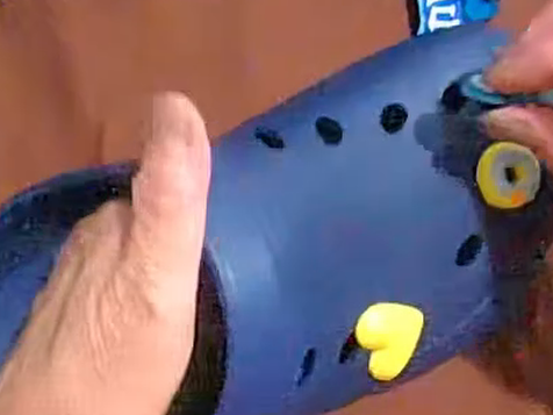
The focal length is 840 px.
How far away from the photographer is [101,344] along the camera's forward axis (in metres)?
0.23

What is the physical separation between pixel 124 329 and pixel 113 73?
6.83 inches

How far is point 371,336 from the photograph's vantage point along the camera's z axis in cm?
28.7

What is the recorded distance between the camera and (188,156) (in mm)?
236

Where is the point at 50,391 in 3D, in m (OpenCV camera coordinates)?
(-0.064, 0.052, 0.236)

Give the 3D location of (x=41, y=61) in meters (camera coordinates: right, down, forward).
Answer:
(-0.099, -0.061, 0.367)

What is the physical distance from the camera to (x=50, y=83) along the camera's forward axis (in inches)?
14.54

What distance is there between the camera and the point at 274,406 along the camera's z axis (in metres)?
0.33

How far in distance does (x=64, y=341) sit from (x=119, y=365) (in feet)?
0.06

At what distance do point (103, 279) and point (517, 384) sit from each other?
197mm

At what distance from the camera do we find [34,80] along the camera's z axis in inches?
14.46

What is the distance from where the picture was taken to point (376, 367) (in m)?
0.29

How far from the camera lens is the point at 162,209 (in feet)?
0.77

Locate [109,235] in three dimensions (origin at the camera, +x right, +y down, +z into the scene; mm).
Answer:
(-49, 9, 247)

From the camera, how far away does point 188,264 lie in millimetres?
239
